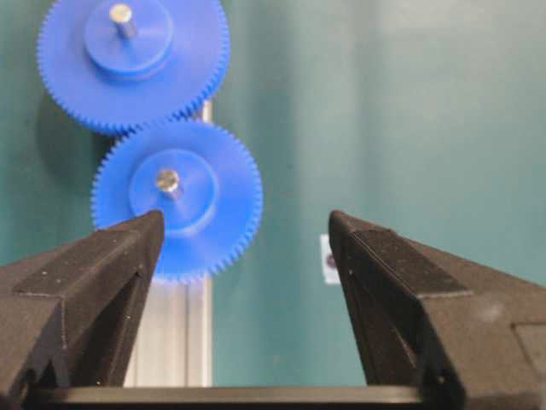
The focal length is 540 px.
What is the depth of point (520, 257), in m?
0.369
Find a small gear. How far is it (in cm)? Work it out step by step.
Position in the image: (188, 170)
Edge pixels: (118, 141), (244, 250)
Size in pixels = √((244 − 118)² + (250 − 141)²) = 167 px
Physical size ≈ 10.2 cm
Distance from the camera = focal length × physical size / size in pixels = 540 × 10.2 / 167 = 33.0 cm
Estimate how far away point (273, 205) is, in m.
0.395
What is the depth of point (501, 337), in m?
0.090
